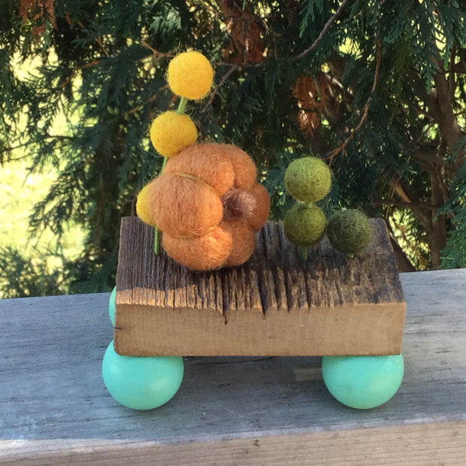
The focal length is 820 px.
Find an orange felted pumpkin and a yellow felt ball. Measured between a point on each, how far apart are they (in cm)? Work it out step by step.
Orange felted pumpkin: pixel (207, 207), depth ≈ 39.4 cm
Yellow felt ball: pixel (190, 75), depth ≈ 39.3 cm
Offset across the image ≈ 6.4 cm
Depth offset = 39.4 - 39.3 = 0.1 cm
Distance = √(offset across the image² + depth offset²) = √(6.4² + 0.1²) = 6.4 cm
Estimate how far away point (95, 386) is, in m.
0.453
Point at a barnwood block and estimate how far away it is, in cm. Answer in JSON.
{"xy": [258, 301], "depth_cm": 41.5}
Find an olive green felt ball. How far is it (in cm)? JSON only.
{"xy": [307, 179], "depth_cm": 40.3}
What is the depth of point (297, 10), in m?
0.579
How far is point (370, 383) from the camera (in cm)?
41.6
